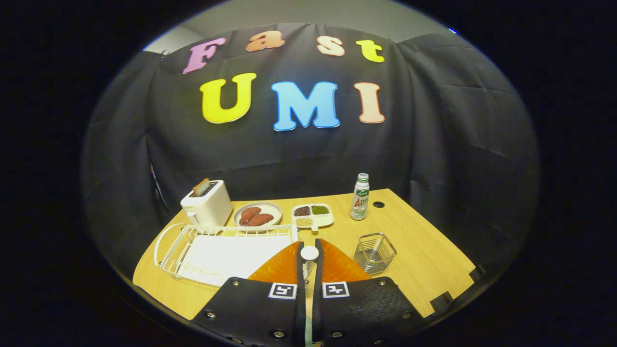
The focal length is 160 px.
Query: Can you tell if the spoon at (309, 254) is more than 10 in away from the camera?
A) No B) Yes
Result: A
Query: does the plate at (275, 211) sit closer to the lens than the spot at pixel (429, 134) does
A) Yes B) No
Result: A
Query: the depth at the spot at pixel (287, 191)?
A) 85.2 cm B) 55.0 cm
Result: A
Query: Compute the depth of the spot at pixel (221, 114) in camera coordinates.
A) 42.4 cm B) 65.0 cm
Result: B
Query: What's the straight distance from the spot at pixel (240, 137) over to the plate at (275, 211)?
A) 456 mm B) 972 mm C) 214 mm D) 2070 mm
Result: A
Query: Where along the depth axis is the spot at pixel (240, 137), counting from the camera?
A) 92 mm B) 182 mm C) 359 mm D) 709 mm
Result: D
